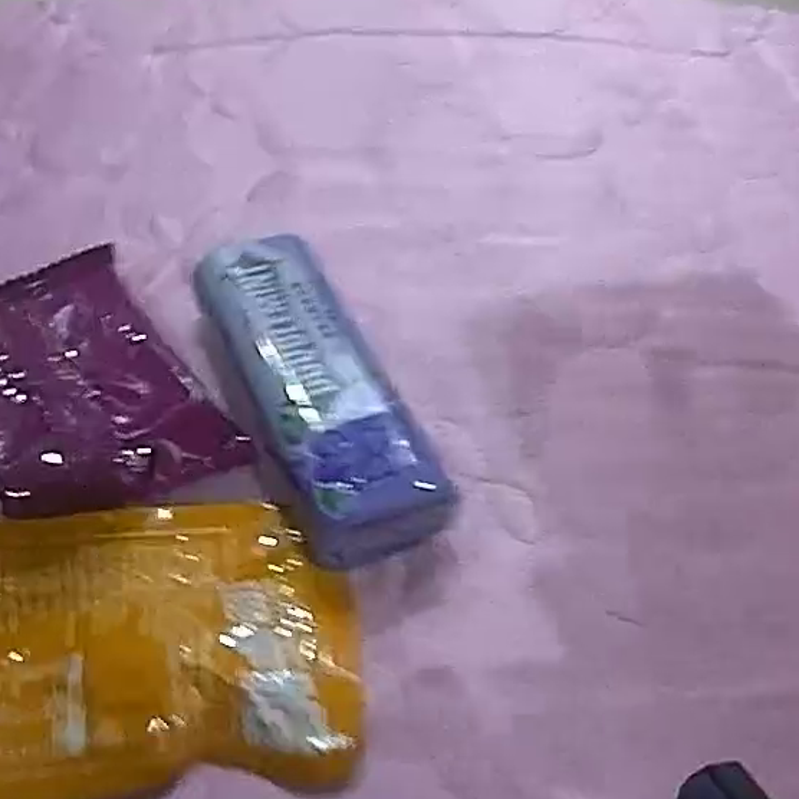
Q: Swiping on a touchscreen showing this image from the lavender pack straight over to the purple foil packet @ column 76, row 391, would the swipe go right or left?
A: Left.
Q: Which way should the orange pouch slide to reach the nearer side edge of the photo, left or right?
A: Left.
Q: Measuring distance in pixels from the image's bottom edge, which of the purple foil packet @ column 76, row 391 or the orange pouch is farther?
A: The purple foil packet.
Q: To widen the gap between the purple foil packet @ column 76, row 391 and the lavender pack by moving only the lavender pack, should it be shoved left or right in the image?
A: Right.
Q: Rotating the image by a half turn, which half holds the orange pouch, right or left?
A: Right.
